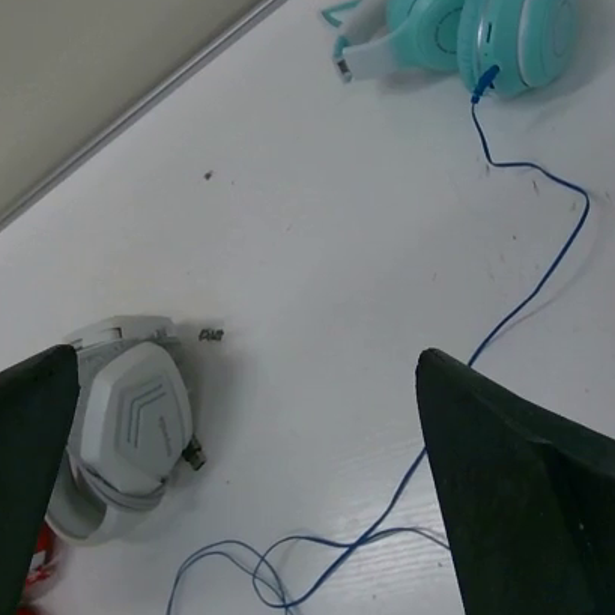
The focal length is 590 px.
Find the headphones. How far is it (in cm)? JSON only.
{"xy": [466, 11], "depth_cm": 36.7}
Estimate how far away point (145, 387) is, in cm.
43.0
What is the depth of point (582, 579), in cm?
7.1
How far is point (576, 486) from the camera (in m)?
0.073
